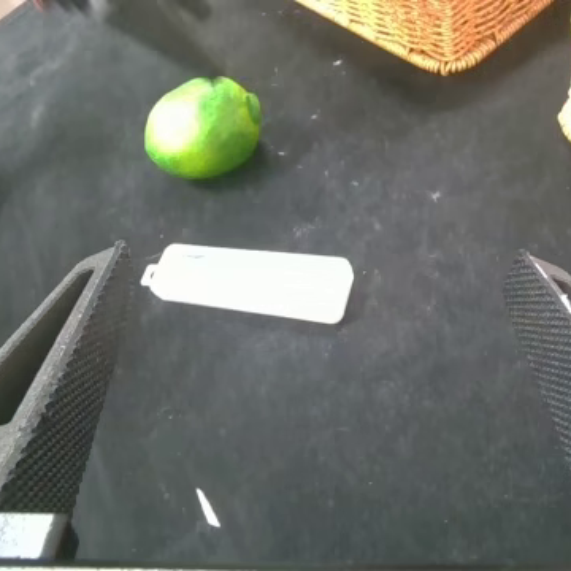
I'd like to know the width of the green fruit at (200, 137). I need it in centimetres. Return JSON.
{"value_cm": 7.5}
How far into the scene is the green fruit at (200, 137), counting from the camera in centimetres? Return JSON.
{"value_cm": 33.0}
